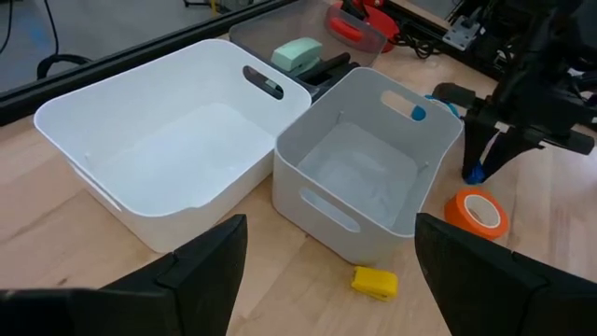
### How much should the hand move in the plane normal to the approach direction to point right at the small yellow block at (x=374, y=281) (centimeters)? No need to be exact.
5cm to the right and 12cm down

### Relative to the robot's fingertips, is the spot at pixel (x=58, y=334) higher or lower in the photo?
lower

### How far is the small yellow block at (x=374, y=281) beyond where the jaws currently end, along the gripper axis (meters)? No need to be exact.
0.12m

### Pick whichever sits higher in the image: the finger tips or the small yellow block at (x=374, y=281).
the finger tips

